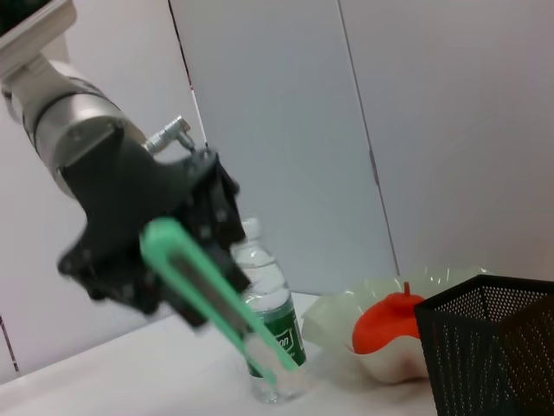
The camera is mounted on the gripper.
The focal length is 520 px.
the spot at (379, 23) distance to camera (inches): 24.0
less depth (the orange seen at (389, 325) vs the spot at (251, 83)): orange seen at (389, 325)
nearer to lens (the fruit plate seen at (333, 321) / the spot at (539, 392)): spot at (539, 392)
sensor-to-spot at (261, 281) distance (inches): 19.9
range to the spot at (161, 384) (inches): 24.9
